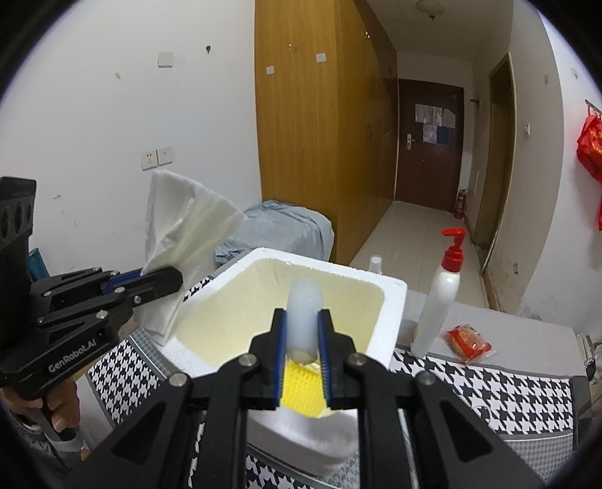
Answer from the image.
<question>what is distance of the spot at (452, 146) to the camera
A) 103 in B) 24 in C) 39 in D) 63 in</question>
<answer>A</answer>
<question>what is distance of the spot at (374, 245) to the camera
A) 86 in B) 549 in C) 297 in D) 160 in</question>
<answer>A</answer>
<question>what is distance of the white tube near (303, 312) to the camera
A) 5 in B) 1 in C) 3 in</question>
<answer>A</answer>
<question>what is distance of the spot at (196, 344) to the camera
A) 13 in B) 7 in</question>
<answer>B</answer>
<question>what is distance of the foam box near (391, 301) to the camera
A) 2 in B) 7 in C) 1 in D) 4 in</question>
<answer>B</answer>
